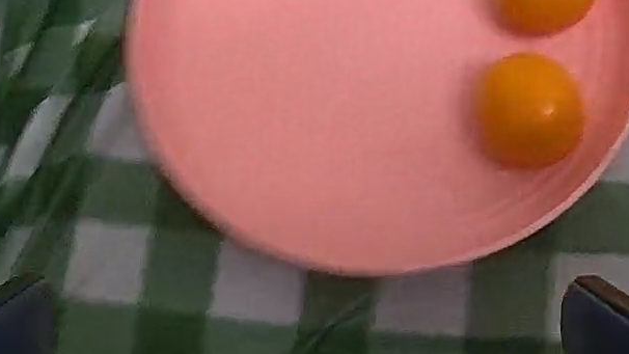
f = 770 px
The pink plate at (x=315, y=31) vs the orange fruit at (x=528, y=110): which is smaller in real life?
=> the orange fruit
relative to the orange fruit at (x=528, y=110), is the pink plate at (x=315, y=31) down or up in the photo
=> up
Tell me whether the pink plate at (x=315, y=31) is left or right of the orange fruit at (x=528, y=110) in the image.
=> left
